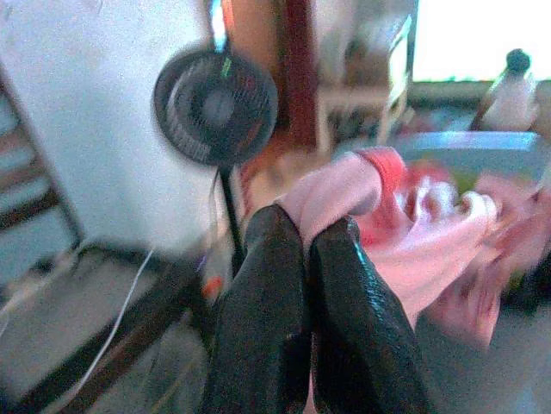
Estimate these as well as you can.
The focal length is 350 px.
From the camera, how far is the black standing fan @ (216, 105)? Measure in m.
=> 0.768 metres
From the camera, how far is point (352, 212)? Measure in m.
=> 0.084 metres
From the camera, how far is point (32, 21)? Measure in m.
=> 0.818 metres
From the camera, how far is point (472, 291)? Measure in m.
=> 0.290 metres
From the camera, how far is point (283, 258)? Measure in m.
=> 0.068 metres
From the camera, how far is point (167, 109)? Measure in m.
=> 0.715 metres
